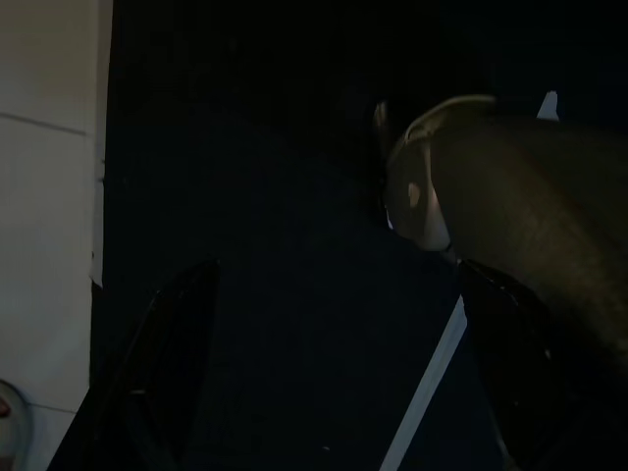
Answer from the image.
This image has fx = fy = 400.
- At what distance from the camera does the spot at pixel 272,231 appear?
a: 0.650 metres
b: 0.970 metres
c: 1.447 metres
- a: 0.650 metres
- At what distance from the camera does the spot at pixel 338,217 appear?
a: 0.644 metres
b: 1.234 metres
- a: 0.644 metres
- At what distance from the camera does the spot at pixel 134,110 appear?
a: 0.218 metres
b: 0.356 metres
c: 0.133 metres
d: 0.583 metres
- d: 0.583 metres
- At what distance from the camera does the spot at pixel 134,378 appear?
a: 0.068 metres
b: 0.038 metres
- a: 0.068 metres
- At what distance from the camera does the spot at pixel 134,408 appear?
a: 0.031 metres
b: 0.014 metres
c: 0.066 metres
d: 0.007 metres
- c: 0.066 metres
